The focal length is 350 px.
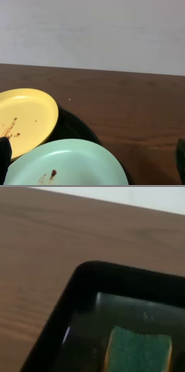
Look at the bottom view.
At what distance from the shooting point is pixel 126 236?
506 millimetres

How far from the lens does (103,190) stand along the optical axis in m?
0.60

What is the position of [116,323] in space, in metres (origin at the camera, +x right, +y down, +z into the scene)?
(0.026, 0.044, 0.352)

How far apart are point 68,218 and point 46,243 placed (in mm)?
83

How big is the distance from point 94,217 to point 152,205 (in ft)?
0.37

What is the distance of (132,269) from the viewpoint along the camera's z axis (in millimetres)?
360

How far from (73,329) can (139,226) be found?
0.834 feet

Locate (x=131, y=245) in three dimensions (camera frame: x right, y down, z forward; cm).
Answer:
(5.5, -4.8, 48.6)

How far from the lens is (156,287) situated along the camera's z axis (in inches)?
14.23

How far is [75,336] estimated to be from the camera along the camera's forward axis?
0.34 m

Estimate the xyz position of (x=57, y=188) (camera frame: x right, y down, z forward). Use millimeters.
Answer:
(-59, -159, 620)

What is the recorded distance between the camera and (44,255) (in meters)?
0.45

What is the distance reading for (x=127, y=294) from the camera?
1.233 ft

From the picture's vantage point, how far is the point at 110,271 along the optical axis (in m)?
0.36

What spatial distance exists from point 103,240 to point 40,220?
0.335 ft

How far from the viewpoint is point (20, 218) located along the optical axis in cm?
52.9
